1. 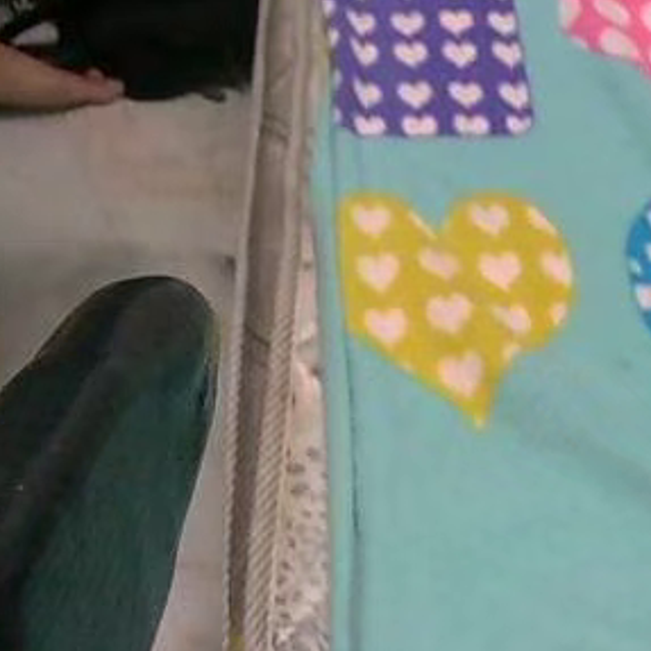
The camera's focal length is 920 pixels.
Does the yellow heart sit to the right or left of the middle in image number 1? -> right
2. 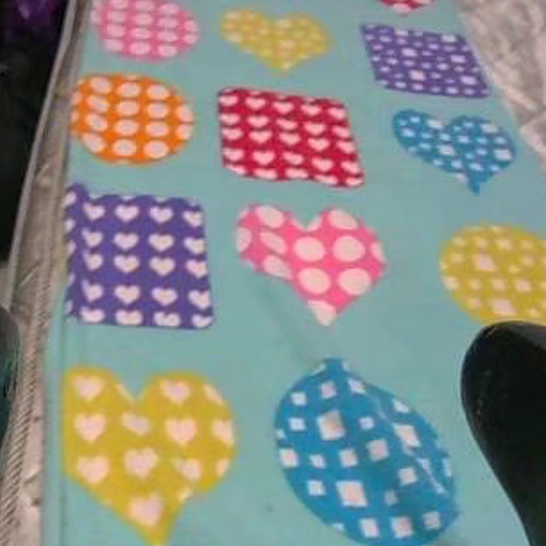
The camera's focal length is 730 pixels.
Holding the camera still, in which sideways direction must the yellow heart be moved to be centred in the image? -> right
